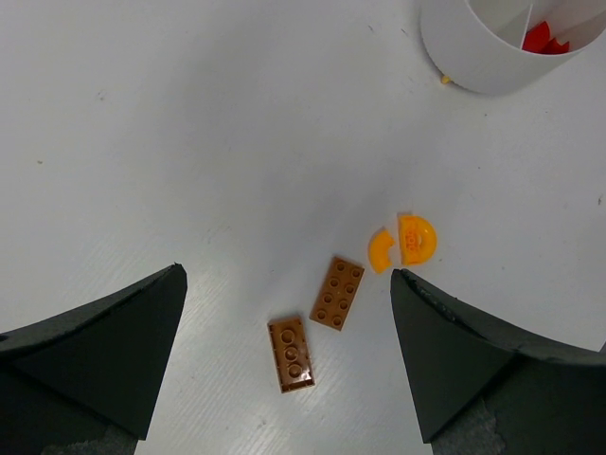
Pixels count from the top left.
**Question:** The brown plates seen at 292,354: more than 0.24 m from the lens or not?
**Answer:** Yes

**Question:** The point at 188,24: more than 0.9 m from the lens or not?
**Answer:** No

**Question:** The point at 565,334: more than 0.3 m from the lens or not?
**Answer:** Yes

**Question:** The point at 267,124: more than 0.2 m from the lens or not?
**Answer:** Yes

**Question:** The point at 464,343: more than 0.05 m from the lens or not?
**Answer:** Yes

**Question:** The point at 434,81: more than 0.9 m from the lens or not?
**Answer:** No

